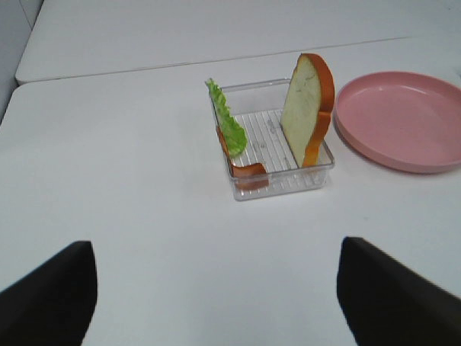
Operator: Suppose the fingertips of the gripper sit at the origin. Along the camera axes, x forward, y right, z up, where is the lettuce, in cm?
Robot: (41.8, 2.8, 7.6)
Operator: With axes x forward, y right, z up, give the vector in cm that goes from the camera to the bread.
Robot: (47.3, 11.8, 8.0)
